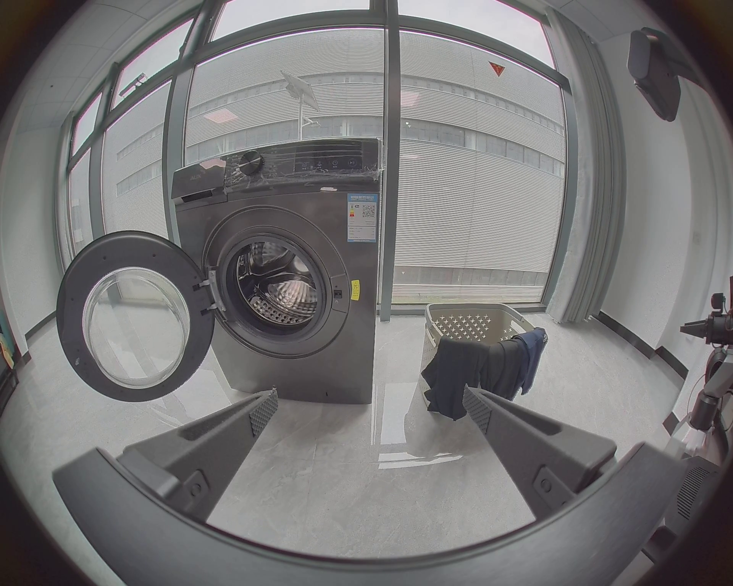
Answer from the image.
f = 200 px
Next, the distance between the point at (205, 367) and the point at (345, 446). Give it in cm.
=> 79.3 cm
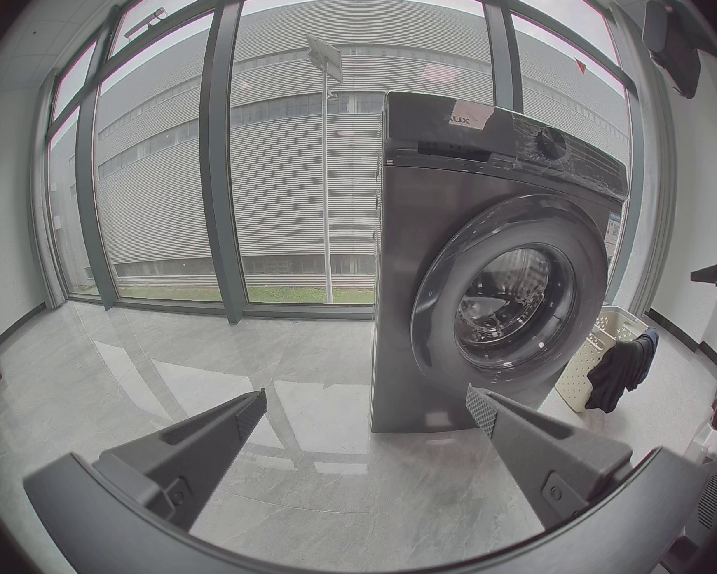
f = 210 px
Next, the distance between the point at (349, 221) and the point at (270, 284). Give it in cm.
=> 60.0 cm
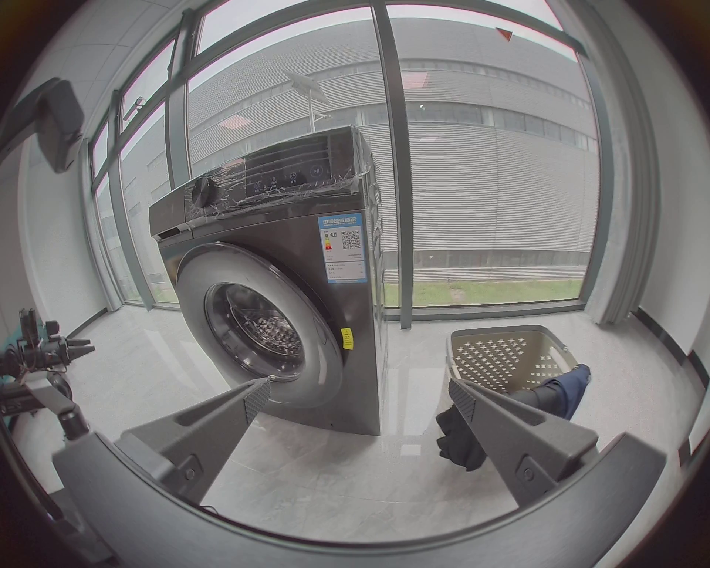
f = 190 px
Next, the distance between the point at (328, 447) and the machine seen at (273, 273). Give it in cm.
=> 64.0 cm
